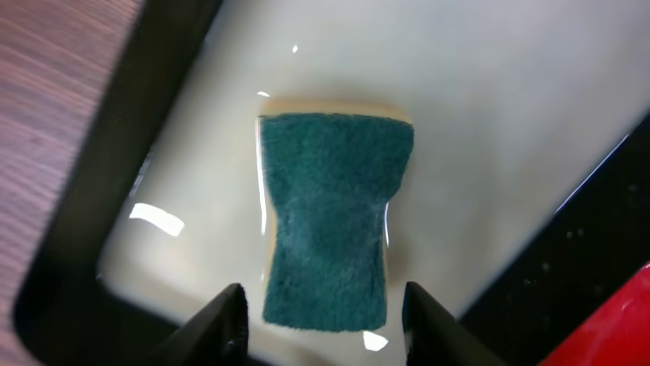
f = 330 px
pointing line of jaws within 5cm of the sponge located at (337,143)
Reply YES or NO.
YES
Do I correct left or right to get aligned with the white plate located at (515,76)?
right
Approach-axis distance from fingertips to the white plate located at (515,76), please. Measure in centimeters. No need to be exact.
around 7cm
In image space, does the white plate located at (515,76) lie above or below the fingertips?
above
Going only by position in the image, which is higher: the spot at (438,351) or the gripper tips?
the gripper tips
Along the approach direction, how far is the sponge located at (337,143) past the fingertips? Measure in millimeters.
around 37mm
